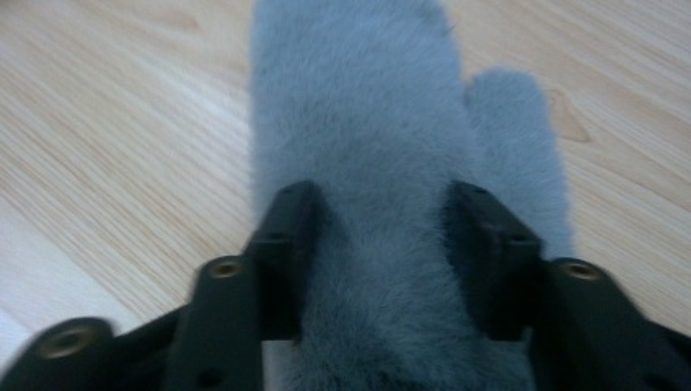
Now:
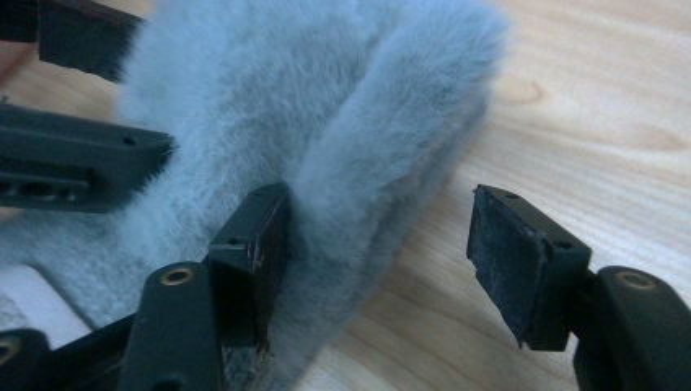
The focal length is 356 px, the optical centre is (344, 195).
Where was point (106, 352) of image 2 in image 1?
on the gripper
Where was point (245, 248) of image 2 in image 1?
moved
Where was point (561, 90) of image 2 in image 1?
out of view
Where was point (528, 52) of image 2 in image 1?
out of view
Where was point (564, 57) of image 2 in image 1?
out of view
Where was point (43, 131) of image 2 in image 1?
moved
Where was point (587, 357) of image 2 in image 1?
on the gripper
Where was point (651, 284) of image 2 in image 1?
on the gripper
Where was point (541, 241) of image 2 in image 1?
on the gripper
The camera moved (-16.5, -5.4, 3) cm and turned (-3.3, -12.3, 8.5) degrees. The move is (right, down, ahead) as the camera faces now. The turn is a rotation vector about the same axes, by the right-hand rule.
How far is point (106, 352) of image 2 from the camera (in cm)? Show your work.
In image 1: it moves with the camera, so can't triangulate
Depth ≈ 6.0 cm
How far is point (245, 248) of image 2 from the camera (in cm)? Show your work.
In image 1: it moved, so can't triangulate
Depth ≈ 6.8 cm
